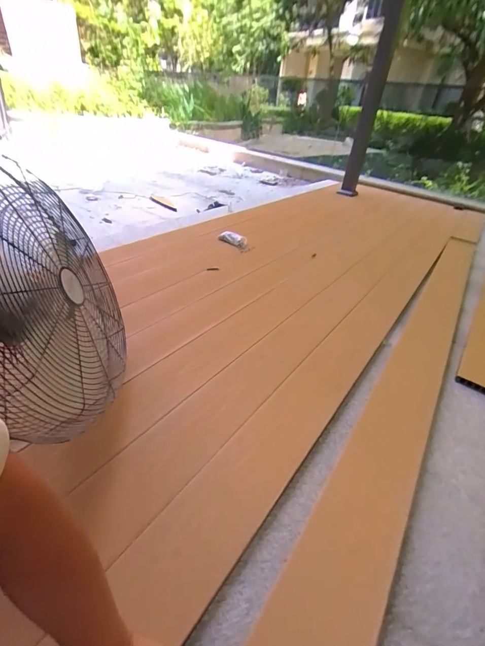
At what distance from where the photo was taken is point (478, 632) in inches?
18.93

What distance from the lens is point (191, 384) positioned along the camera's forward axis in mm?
821

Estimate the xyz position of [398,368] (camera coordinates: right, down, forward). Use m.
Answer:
(0.465, 0.135, 0.945)

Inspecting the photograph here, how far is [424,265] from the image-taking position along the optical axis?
61.22 inches

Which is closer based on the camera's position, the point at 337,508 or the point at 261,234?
the point at 337,508

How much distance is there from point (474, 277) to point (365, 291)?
0.65 m

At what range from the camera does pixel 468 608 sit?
19.85 inches

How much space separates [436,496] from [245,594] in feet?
1.40

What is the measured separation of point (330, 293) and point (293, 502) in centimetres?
84.0

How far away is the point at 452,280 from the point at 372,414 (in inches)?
40.02

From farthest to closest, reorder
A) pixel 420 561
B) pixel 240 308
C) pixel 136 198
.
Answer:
1. pixel 136 198
2. pixel 240 308
3. pixel 420 561

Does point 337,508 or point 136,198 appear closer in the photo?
point 337,508

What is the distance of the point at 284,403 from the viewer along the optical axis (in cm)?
78.8

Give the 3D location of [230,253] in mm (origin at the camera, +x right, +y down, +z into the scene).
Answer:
(-57, -332, 1512)

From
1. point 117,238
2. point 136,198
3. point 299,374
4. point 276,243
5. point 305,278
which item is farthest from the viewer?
point 136,198

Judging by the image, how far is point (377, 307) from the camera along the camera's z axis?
122.9cm

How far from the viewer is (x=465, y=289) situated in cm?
140.7

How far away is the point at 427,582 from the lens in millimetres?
528

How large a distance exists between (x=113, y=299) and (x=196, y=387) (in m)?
0.33

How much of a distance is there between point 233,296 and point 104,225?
3.832 feet

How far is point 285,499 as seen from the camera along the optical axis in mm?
623

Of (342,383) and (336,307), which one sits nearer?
(342,383)

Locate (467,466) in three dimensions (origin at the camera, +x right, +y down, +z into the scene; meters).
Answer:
(0.506, 0.322, 0.714)
